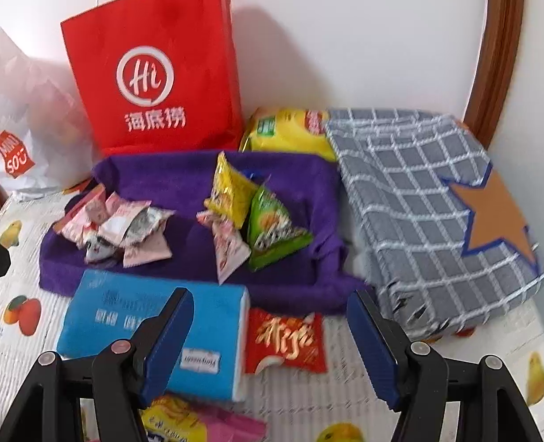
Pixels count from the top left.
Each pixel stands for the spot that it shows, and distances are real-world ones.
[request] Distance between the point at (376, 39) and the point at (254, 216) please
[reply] 36.8 centimetres
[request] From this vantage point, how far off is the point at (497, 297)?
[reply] 21.4 centimetres
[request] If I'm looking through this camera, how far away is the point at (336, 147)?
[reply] 32.2 centimetres
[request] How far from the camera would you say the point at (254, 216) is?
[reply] 26.2 centimetres
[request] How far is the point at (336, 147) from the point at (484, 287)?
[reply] 24.3 centimetres
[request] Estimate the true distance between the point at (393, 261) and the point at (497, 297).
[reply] 14.7 centimetres
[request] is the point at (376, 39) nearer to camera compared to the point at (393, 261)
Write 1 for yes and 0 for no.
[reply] 0
